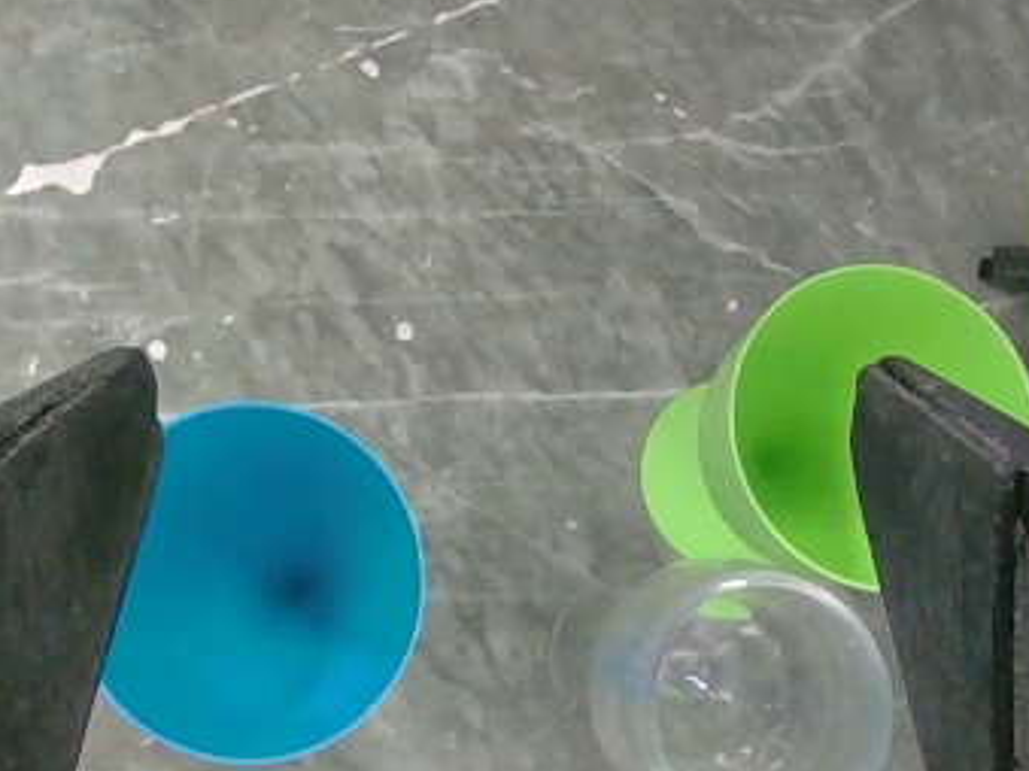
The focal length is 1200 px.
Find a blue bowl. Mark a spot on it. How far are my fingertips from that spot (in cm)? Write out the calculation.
Where the fingertips would meet: at (526, 369), depth ≈ 14.9 cm
Blue bowl: at (268, 623), depth ≈ 39.4 cm
Forward = object depth - fingertip depth = 39.4 - 14.9 = 24.5 cm
Right of the fingertips ≈ -9.0 cm
Down from the fingertips ≈ 11.2 cm
Total distance = sqrt(forward^2 + right^2 + down^2) = sqrt(24.5^2 + (-9.0)^2 + 11.2^2) = 28.4 cm
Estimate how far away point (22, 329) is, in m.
0.455
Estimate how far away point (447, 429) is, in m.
0.457
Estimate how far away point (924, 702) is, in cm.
12.3
